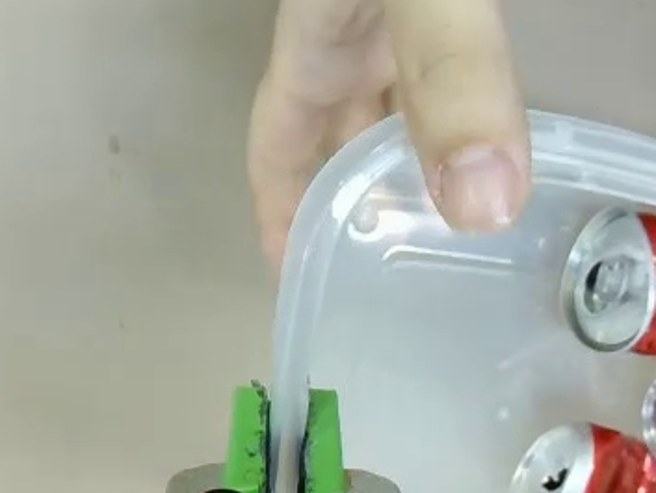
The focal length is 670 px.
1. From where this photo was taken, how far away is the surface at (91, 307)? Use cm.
About 33.0 cm from the camera.
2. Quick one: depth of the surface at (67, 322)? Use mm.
I'd say 329 mm.
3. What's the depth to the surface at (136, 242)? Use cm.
Looks like 32.9 cm.
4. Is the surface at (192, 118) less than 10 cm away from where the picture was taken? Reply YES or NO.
NO
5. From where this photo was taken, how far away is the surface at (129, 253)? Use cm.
32.9 cm from the camera.
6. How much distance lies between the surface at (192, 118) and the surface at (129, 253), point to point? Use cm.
Close to 7.5 cm.
